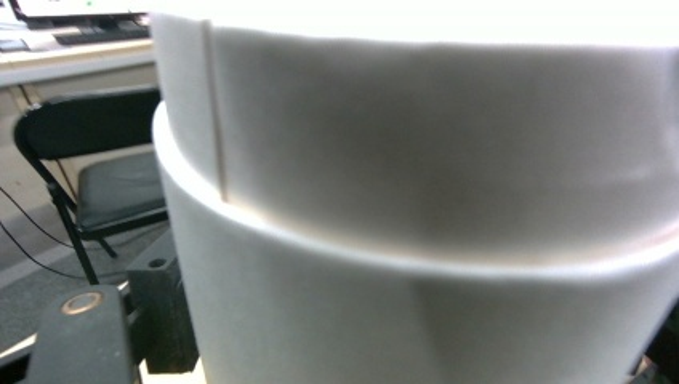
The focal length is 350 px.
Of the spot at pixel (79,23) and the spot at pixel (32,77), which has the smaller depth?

spot at pixel (32,77)

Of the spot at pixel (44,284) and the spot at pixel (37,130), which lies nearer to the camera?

spot at pixel (37,130)

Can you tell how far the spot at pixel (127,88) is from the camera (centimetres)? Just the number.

80.6

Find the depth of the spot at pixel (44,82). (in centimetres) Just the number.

115.5

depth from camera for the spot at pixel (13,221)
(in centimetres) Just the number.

123.7

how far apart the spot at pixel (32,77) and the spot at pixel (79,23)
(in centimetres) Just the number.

50.5

